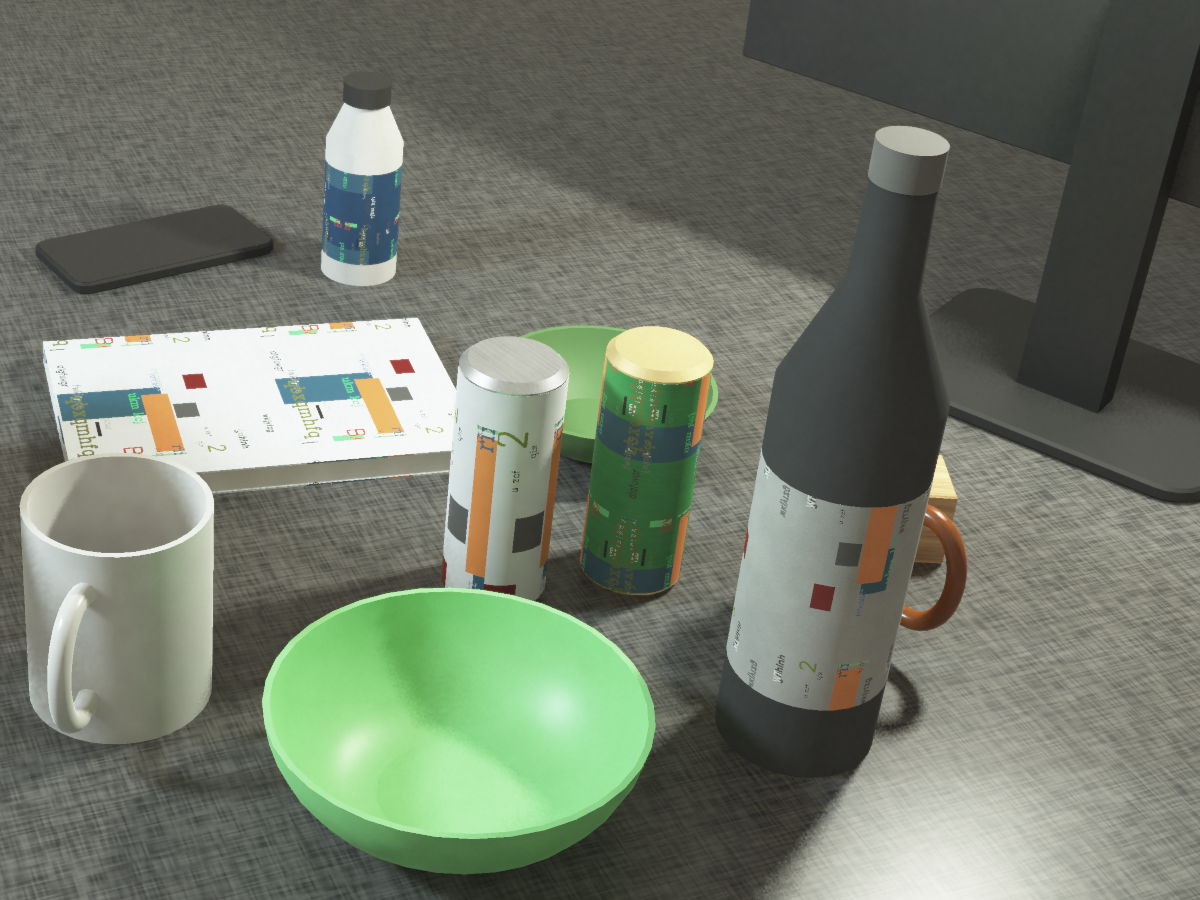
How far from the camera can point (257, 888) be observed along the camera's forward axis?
0.830m

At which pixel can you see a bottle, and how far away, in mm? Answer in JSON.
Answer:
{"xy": [841, 490], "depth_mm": 845}

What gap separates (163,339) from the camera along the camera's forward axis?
117.7 cm

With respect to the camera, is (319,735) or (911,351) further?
(319,735)

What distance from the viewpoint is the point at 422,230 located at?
4.504 ft

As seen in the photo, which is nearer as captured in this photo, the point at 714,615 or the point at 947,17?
the point at 714,615

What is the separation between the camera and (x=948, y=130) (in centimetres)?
163.6

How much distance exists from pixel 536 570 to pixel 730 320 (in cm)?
35.8

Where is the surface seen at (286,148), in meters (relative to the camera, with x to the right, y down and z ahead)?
(-0.229, -0.220, 1.464)

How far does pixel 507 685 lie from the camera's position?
3.052 ft

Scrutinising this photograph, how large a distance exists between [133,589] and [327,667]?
99 mm

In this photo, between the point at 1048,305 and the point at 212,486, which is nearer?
the point at 212,486

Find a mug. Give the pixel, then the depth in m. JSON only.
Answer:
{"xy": [118, 600], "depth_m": 0.854}

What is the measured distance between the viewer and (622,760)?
87.6 cm

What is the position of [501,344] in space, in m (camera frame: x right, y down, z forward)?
(-0.048, -0.051, 0.969)

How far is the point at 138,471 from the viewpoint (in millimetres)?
913

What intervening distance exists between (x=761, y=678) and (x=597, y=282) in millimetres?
483

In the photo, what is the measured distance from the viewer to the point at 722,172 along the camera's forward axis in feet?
4.964

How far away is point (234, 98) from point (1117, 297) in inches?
27.56
